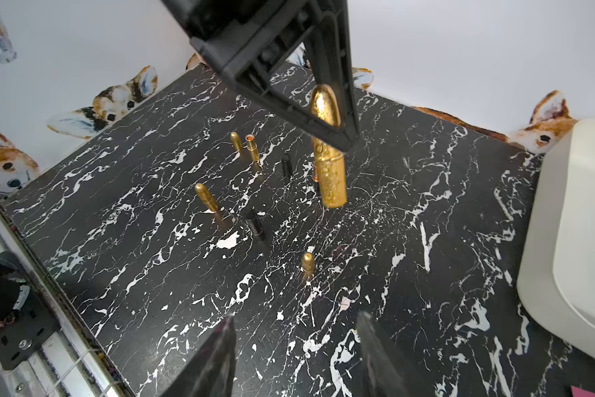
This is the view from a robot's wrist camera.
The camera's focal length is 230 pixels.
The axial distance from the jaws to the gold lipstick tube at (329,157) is 7.1 centimetres.
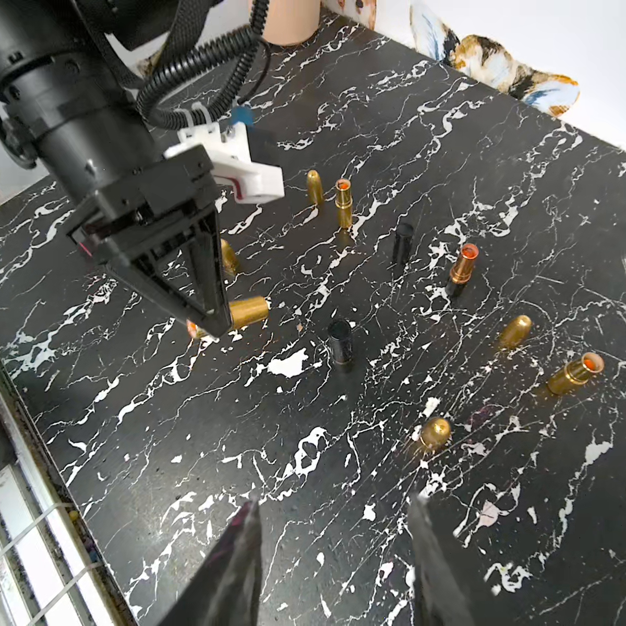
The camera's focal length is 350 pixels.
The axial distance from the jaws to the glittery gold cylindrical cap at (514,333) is 22.9 centimetres.
